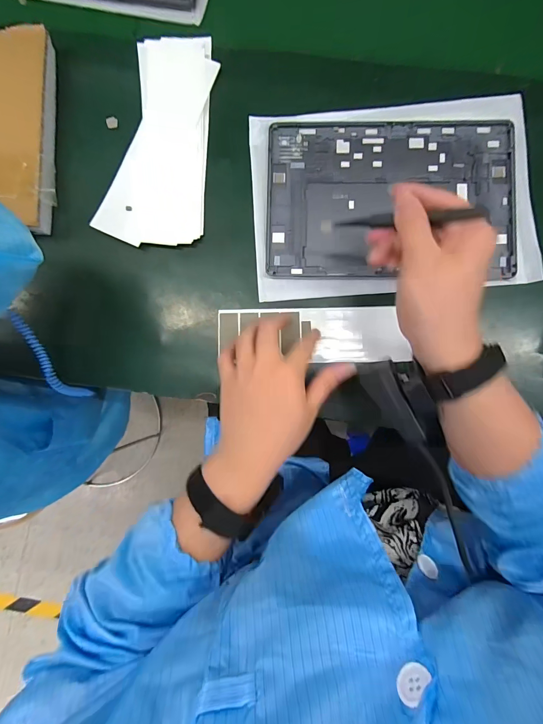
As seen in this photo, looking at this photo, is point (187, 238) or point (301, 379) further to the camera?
point (187, 238)

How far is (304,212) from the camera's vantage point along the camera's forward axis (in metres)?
0.36

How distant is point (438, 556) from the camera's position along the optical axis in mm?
324

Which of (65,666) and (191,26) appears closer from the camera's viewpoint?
(65,666)

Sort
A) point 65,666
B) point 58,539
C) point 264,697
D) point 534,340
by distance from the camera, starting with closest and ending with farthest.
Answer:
1. point 264,697
2. point 65,666
3. point 534,340
4. point 58,539

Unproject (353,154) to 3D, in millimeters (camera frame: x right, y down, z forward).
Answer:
(88, -224, 357)

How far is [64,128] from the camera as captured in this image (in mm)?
369

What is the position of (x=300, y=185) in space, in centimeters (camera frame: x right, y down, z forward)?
(3.1, -19.2, 35.9)

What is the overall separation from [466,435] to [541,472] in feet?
0.18

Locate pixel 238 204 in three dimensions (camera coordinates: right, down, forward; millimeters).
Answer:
(-36, -173, 362)

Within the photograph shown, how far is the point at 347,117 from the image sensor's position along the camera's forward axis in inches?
14.34

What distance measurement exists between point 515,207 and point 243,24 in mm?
512

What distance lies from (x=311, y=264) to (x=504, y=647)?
323mm

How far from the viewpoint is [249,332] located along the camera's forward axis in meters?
0.31

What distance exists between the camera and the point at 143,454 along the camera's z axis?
1074 millimetres

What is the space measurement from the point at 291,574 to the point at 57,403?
15.59 inches

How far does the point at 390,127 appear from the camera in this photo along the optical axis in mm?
355

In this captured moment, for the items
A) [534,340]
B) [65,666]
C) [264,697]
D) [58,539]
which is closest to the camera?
[264,697]

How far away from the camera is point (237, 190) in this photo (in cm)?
36.3

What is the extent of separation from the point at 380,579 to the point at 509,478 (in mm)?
131

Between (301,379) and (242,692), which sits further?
(301,379)

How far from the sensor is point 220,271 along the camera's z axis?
36.4 centimetres

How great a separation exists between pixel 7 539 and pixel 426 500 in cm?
129.3
